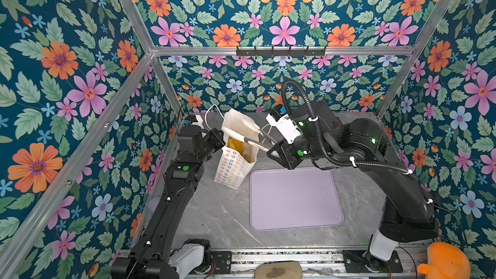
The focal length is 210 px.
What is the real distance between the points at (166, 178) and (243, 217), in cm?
44.2
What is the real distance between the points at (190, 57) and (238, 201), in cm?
70.2
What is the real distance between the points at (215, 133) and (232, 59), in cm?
47.6
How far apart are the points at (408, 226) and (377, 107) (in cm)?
94.5
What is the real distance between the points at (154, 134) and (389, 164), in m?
1.02
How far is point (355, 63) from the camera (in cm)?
102.2
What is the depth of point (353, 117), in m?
1.22
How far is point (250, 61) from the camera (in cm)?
100.7
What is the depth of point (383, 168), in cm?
37.2
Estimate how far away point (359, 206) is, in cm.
89.3
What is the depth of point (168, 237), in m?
0.45
